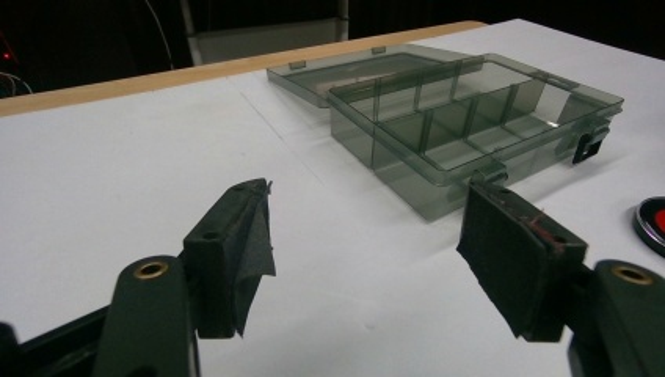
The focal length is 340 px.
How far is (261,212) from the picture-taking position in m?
0.091

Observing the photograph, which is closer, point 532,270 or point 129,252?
point 532,270

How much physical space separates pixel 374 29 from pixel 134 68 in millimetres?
1143

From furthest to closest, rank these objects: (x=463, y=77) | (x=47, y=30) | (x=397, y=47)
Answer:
1. (x=47, y=30)
2. (x=397, y=47)
3. (x=463, y=77)

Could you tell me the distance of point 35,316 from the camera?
16.2 centimetres

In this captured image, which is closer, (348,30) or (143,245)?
(143,245)

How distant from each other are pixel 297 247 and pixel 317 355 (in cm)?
6.5

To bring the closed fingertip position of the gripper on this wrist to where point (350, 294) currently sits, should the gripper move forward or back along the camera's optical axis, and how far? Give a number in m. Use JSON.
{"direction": "forward", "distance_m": 0.063}

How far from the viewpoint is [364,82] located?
28.4 centimetres

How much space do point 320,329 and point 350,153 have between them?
0.494ft

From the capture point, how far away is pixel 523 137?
0.298 metres

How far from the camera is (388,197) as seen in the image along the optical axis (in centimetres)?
23.6

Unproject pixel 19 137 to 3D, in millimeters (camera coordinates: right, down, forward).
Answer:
(-264, -43, 284)

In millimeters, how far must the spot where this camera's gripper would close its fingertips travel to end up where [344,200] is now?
119

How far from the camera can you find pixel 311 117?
0.323m

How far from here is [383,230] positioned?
212 mm

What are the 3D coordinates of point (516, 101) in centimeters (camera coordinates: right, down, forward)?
(16.4, -7.8, 30.3)

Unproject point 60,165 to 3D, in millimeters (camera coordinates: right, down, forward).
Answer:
(-206, -18, 255)

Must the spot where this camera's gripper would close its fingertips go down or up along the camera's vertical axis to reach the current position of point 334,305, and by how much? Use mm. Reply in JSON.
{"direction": "down", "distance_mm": 51}

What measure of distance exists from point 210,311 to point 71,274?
15.9 centimetres

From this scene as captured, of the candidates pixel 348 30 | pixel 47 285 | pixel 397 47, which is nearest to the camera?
pixel 47 285

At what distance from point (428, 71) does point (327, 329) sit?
251 millimetres

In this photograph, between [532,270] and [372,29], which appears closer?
[532,270]

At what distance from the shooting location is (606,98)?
27.3cm

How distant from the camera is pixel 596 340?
60mm

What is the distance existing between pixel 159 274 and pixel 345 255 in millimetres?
139

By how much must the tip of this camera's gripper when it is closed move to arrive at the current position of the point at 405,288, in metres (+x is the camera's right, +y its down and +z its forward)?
(0.029, 0.045, 0.066)
